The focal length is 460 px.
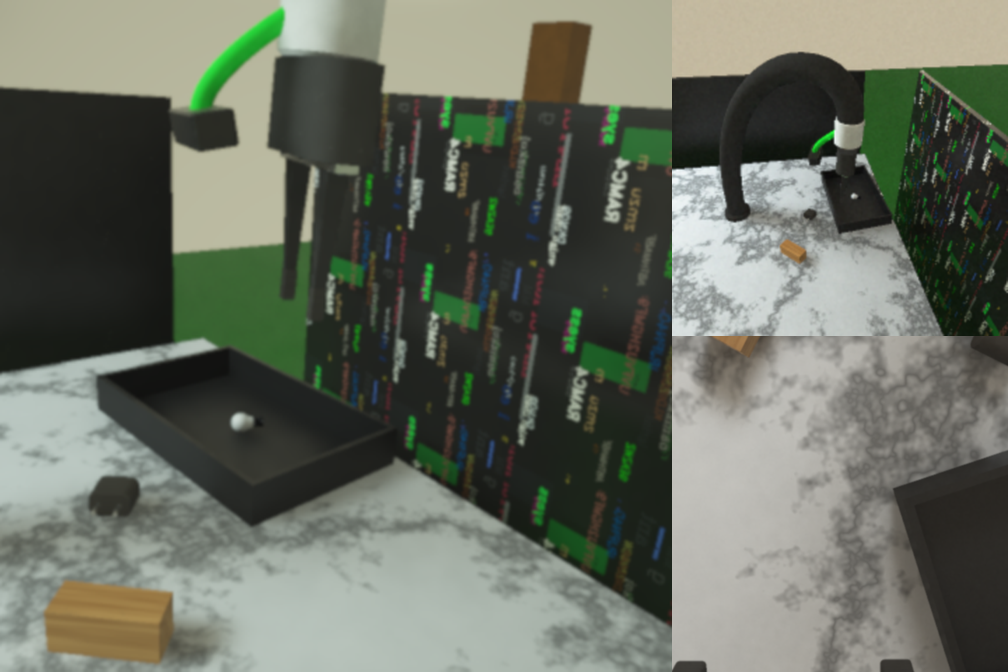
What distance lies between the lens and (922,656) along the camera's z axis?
1.214 feet

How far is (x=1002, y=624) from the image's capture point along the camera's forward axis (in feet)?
1.192

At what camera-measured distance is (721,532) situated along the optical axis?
1.133 feet

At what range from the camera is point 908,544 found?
352mm

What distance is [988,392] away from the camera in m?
0.332

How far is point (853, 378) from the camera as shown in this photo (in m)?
0.327

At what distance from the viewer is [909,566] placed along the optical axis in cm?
35.5

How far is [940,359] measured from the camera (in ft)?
1.070

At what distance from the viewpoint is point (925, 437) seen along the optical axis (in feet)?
1.104
